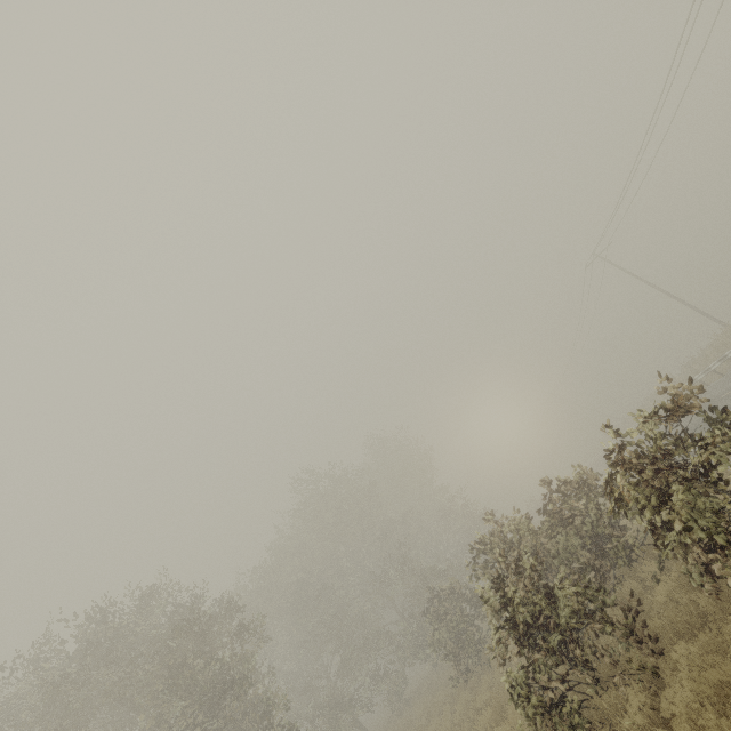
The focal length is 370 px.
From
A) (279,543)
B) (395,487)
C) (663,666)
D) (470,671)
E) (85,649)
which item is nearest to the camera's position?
(663,666)

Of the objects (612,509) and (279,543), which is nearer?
(612,509)

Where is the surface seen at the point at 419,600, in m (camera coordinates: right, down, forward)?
(3.69, 15.97, 24.88)

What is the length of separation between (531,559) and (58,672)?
613 inches

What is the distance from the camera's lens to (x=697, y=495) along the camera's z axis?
517 cm

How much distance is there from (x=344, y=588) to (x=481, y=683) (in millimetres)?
15524

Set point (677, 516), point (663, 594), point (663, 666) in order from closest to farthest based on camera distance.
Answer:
point (677, 516) → point (663, 666) → point (663, 594)

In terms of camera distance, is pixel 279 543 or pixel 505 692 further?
pixel 279 543

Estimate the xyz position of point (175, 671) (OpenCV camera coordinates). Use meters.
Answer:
(-7.11, 11.42, 13.66)

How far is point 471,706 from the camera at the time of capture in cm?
1236

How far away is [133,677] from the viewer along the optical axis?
13039mm

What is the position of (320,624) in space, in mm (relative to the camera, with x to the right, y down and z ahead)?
(-3026, 17352, 24516)

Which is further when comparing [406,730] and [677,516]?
[406,730]

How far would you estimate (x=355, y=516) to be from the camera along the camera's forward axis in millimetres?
28047

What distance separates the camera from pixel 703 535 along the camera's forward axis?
4551 millimetres

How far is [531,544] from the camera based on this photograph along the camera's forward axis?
35.5ft

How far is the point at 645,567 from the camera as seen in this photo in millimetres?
8750

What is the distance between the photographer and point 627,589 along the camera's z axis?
28.6ft

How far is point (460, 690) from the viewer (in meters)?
14.5

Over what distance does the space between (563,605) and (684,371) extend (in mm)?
32626

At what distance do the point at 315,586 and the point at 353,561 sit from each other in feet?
14.6

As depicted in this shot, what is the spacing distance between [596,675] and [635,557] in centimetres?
365
